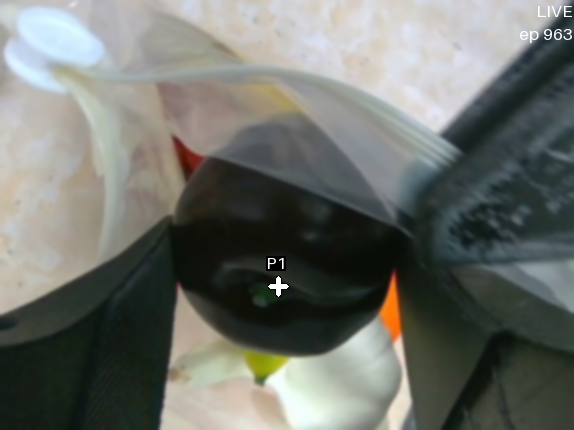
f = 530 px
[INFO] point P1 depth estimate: 4.7 inches.
